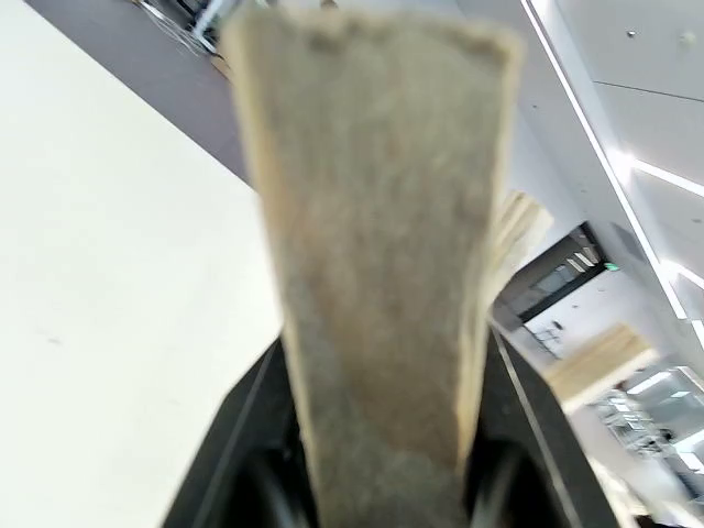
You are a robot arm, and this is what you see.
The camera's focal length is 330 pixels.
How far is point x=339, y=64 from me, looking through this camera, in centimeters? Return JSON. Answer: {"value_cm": 4.7}
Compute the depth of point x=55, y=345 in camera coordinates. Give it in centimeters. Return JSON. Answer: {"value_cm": 19.2}
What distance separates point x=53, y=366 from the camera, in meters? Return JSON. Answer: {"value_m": 0.184}
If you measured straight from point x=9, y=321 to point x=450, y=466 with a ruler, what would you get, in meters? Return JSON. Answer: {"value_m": 0.244}
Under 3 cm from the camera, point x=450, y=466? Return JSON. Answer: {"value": false}
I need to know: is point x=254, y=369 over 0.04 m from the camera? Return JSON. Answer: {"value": true}
